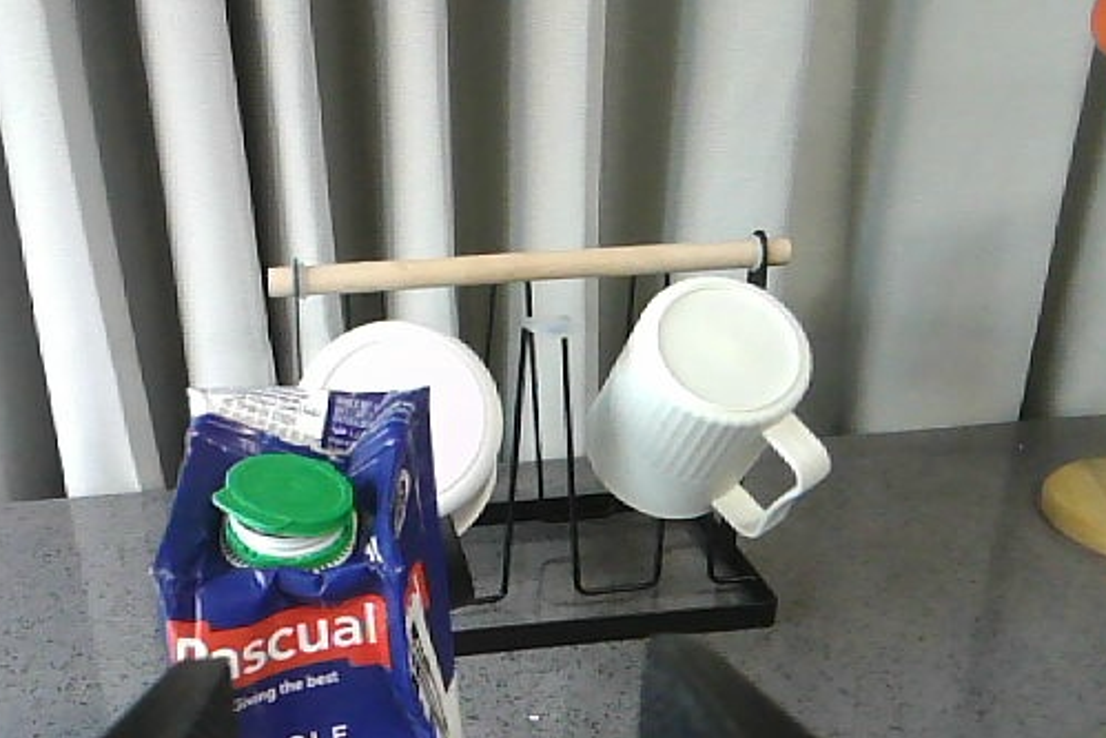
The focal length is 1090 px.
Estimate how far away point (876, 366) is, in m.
0.712
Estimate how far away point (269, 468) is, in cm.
25.5
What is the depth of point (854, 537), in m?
0.603
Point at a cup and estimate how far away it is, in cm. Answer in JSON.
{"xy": [710, 380], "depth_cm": 44.9}
